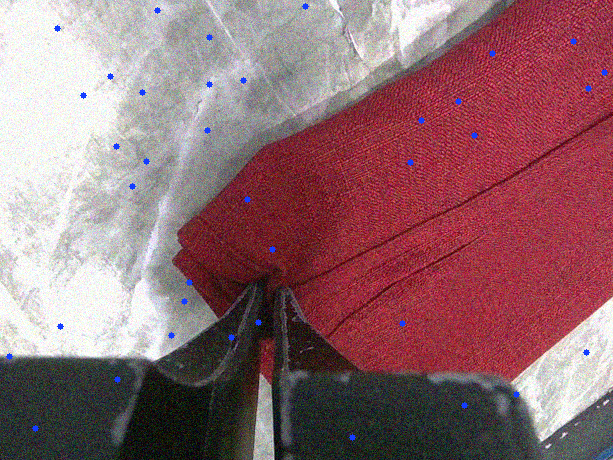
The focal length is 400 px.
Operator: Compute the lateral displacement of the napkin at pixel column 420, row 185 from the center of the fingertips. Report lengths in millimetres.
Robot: right 57
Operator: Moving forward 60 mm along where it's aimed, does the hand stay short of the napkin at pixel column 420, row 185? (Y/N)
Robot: N.
